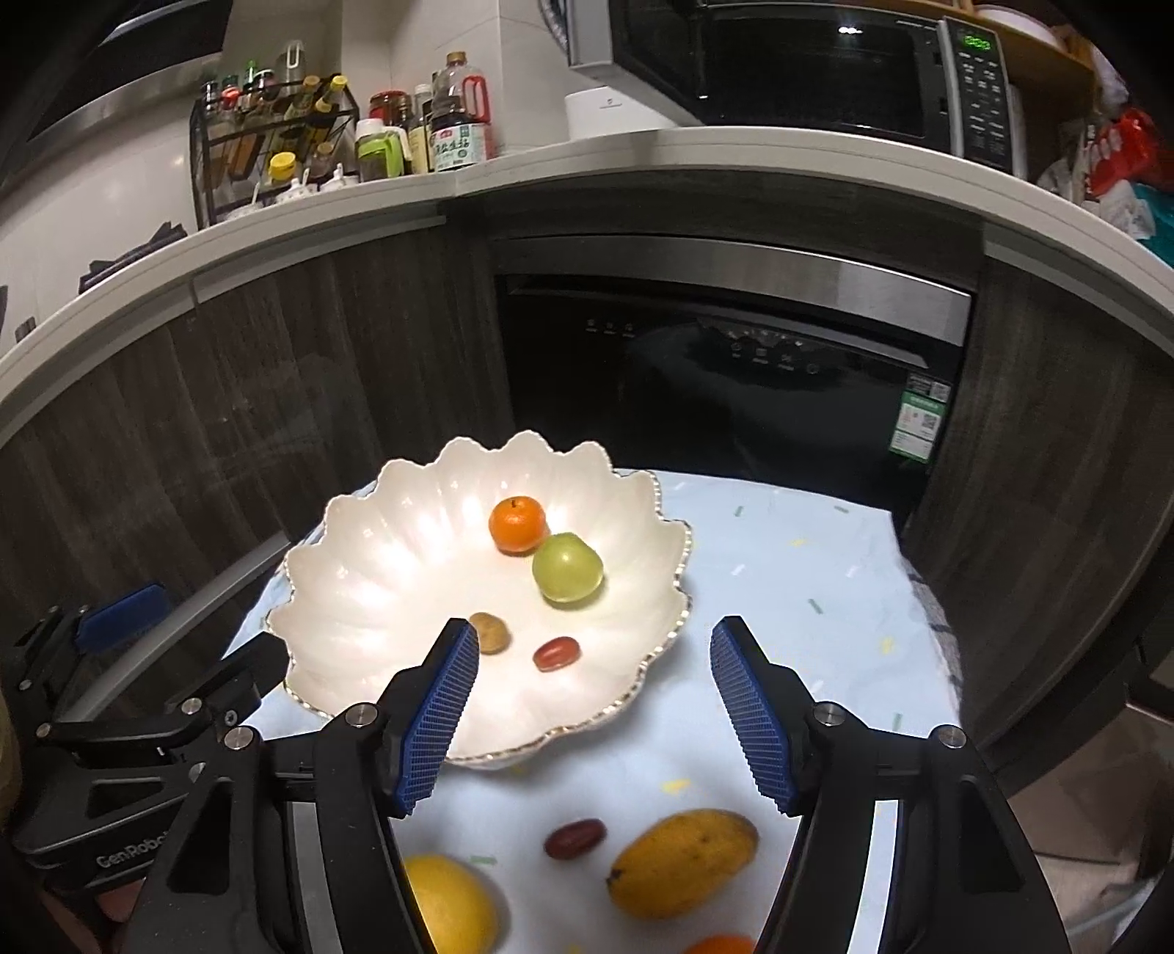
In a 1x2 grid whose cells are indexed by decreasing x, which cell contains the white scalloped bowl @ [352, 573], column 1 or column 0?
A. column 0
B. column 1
B

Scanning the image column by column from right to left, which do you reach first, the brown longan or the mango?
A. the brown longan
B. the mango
B

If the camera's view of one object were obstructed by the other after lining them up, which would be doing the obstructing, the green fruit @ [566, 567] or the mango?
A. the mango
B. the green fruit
A

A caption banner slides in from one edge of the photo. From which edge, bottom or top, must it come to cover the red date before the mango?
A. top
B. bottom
A

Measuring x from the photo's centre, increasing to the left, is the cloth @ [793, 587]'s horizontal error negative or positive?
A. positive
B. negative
B

